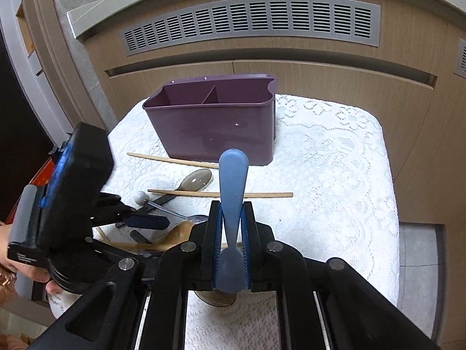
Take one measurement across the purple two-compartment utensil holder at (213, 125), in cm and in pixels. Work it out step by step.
True size: about 13.4 cm
Edges: (208, 161), (209, 76)
Apparent size = sqrt((209 - 208)^2 + (161 - 76)^2) = 85 px
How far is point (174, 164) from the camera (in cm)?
32.9
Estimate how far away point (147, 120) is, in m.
0.45
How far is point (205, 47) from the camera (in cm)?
38.4
